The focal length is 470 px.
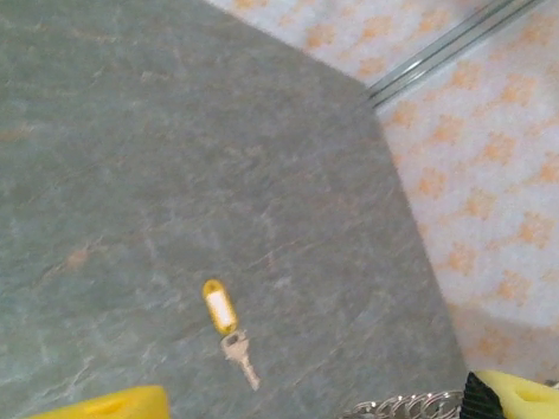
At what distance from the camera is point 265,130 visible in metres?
0.569

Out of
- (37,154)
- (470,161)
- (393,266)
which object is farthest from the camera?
(470,161)

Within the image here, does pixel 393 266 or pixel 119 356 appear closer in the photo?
pixel 119 356

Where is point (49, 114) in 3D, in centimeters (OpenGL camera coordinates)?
(-17.8, 7.4, -37.3)

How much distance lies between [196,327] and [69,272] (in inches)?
4.21

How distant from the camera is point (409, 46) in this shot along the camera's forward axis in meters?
0.787

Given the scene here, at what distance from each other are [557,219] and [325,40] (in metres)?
0.439

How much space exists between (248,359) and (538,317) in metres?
0.481

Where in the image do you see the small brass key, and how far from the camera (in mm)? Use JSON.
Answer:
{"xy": [242, 360], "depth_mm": 397}

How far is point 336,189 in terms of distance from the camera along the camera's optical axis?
24.65 inches

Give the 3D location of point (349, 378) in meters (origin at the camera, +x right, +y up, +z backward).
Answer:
(0.075, -0.179, -0.485)

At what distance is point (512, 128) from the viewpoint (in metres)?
0.710

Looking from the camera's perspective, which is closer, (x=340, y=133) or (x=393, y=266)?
(x=393, y=266)

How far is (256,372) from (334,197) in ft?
0.923

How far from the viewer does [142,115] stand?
1.445 ft

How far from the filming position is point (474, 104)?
757 millimetres

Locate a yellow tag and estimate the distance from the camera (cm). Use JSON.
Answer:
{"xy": [218, 308], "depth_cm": 40.0}

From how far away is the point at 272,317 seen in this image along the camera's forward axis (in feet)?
1.459

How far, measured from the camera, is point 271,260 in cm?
47.9
